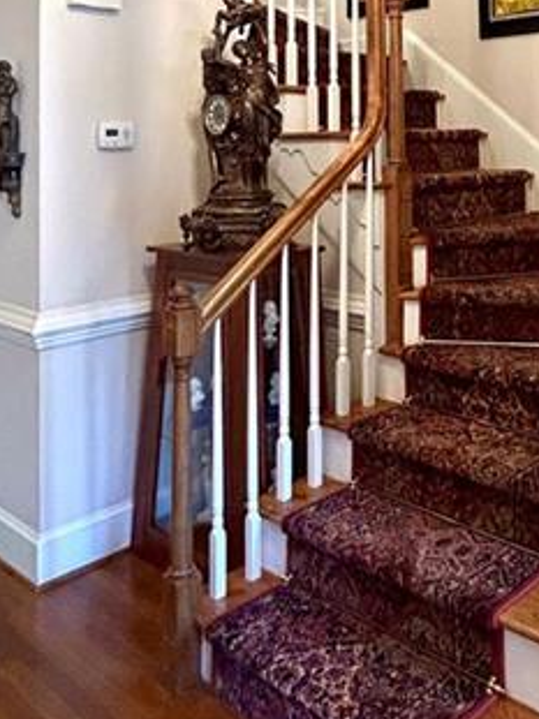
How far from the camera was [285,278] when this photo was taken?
2.35 m

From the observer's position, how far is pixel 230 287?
225 cm

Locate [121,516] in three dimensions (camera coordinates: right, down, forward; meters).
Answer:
(-0.53, 0.54, 3.33)

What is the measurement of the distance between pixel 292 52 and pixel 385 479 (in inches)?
65.3

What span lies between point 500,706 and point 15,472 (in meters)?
1.97

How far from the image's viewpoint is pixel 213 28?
10.0 feet

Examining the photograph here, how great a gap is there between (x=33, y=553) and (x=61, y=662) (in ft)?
1.77

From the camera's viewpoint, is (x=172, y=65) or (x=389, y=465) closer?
(x=389, y=465)

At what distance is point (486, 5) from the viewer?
335 centimetres

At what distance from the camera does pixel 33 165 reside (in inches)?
113

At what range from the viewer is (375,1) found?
255 centimetres

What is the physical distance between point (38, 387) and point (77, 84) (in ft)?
3.55

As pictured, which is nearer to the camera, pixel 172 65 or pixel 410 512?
pixel 410 512

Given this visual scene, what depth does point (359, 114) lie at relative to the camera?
302 centimetres

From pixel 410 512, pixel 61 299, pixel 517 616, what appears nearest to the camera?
pixel 517 616

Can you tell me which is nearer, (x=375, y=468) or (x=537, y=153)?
(x=375, y=468)

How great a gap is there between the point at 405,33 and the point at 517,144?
3.11ft

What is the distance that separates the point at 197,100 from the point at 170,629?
189 cm

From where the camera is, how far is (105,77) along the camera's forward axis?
288 cm

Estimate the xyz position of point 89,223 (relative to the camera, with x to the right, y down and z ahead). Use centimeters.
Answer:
(-65, -53, 300)

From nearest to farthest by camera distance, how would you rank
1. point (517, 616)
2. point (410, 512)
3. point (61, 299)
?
point (517, 616)
point (410, 512)
point (61, 299)

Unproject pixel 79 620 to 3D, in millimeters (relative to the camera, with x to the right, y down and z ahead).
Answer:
(-573, 782, 2919)

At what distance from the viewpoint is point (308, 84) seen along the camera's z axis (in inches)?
120
